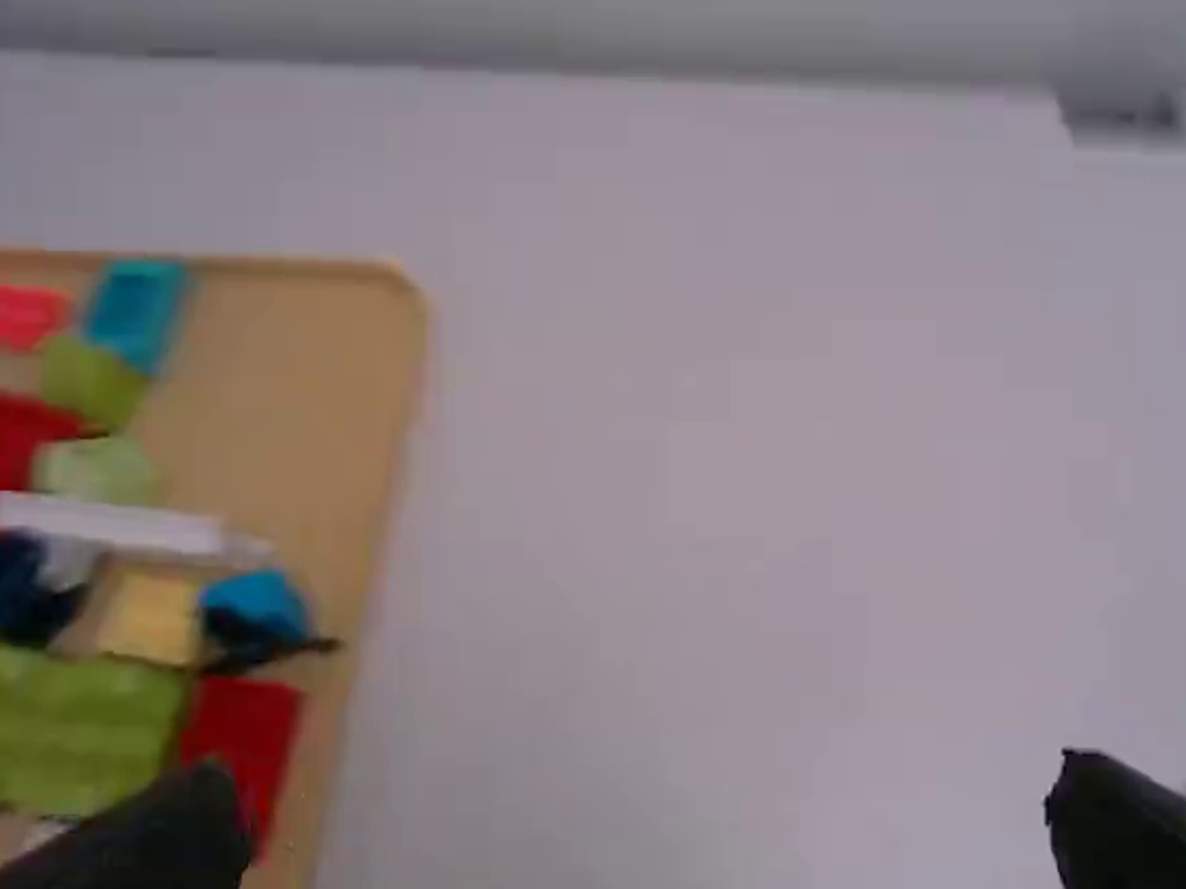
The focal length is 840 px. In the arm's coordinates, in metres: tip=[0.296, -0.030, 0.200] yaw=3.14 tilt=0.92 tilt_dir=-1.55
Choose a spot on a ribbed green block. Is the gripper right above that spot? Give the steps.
Ribbed green block: at (61, 729)
Where the gripper would land: (673, 881)
Error right in the image ≈ -0.229 m
Error up in the image ≈ 0.052 m
Image right, in the arm's axes = (cos(yaw), sin(yaw)) = (cos(3.14), sin(3.14)) = (-1.000, 0.002)
Image up, in the arm's axes = (-sin(yaw), cos(yaw)) = (-0.002, -1.000)
Move = error right × image right + error up × image up = -0.229 × (-1.000, 0.002) + 0.052 × (-0.002, -1.000) = (0.229, -0.052) m
Goal = tip + move = (0.296, -0.030) + (0.229, -0.052) = (0.525, -0.082) m
Distance to move = √(0.229² + (-0.052)²) = 0.235 m
Lined up (within 0.02 m)? 0.235 ≥ 0.02, so no
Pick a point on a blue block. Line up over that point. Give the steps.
Blue block: at (135, 307)
Where the gripper would land: (673, 881)
Error right in the image ≈ -0.249 m
Error up in the image ≈ 0.247 m
Image right, in the arm's axes = (cos(yaw), sin(yaw)) = (cos(3.14), sin(3.14)) = (-1.000, 0.002)
Image up, in the arm's axes = (-sin(yaw), cos(yaw)) = (-0.002, -1.000)
Move = error right × image right + error up × image up = -0.249 × (-1.000, 0.002) + 0.247 × (-0.002, -1.000) = (0.249, -0.247) m
Goal = tip + move = (0.296, -0.030) + (0.249, -0.247) = (0.545, -0.277) m
Distance to move = √(0.249² + (-0.247)²) = 0.351 m
Lined up to begin with (within 0.02 m)? 0.351 ≥ 0.02, so no
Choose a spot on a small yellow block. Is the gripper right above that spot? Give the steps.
Small yellow block: at (153, 615)
Where the gripper would land: (673, 881)
Error right in the image ≈ -0.206 m
Error up in the image ≈ 0.097 m
Image right, in the arm's axes = (cos(yaw), sin(yaw)) = (cos(3.14), sin(3.14)) = (-1.000, 0.002)
Image up, in the arm's axes = (-sin(yaw), cos(yaw)) = (-0.002, -1.000)
Move = error right × image right + error up × image up = -0.206 × (-1.000, 0.002) + 0.097 × (-0.002, -1.000) = (0.206, -0.097) m
Goal = tip + move = (0.296, -0.030) + (0.206, -0.097) = (0.502, -0.127) m
Distance to move = √(0.206² + (-0.097)²) = 0.228 m
Lined up (within 0.02 m)? 0.228 ≥ 0.02, so no
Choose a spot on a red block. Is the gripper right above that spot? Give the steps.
Red block: at (238, 746)
Where the gripper would land: (673, 881)
Error right in the image ≈ -0.160 m
Error up in the image ≈ 0.045 m
Image right, in the arm's axes = (cos(yaw), sin(yaw)) = (cos(3.14), sin(3.14)) = (-1.000, 0.002)
Image up, in the arm's axes = (-sin(yaw), cos(yaw)) = (-0.002, -1.000)
Move = error right × image right + error up × image up = -0.160 × (-1.000, 0.002) + 0.045 × (-0.002, -1.000) = (0.160, -0.045) m
Goal = tip + move = (0.296, -0.030) + (0.160, -0.045) = (0.456, -0.075) m
Distance to move = √(0.160² + (-0.045)²) = 0.166 m
Lined up (within 0.02 m)? 0.166 ≥ 0.02, so no
